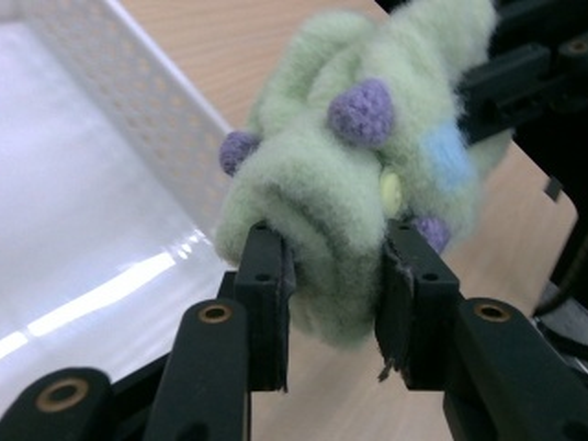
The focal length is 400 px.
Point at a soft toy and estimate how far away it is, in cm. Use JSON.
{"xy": [350, 157], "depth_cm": 8.9}
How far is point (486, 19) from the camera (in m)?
0.128
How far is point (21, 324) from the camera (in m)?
0.196
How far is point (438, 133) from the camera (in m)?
0.106
